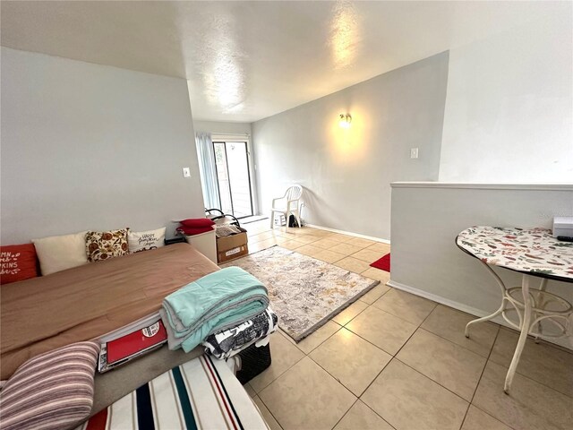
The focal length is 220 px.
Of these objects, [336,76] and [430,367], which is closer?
[430,367]

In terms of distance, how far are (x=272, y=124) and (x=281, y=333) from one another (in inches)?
168

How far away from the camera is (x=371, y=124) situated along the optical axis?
324 cm

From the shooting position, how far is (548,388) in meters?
1.20

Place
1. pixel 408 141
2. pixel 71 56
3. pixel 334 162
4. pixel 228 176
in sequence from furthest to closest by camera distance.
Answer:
pixel 228 176
pixel 334 162
pixel 408 141
pixel 71 56

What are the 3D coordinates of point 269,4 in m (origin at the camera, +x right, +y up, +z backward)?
(-0.12, 1.47, -1.56)

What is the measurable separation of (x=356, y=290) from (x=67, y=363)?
2055mm

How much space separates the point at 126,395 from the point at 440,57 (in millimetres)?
3721

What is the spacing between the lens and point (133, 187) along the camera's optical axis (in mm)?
2453

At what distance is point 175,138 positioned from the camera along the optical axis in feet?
8.74

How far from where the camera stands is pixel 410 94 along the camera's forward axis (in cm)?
279

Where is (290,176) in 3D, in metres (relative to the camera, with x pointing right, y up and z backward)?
(0.09, 0.83, -4.73)

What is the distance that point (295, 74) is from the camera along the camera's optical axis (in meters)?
2.76

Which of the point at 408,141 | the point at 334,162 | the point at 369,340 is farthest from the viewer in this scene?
the point at 334,162

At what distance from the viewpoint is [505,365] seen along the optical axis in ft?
4.40

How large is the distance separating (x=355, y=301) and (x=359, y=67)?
2668 millimetres

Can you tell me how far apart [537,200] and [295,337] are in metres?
1.86

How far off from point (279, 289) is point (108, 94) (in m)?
2.63

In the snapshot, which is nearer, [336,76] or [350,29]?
[350,29]

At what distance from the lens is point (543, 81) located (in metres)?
2.01

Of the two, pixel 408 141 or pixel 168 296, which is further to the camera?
pixel 408 141

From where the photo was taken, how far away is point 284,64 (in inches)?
97.0

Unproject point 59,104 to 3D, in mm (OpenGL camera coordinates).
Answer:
(-2056, 1002, -2018)
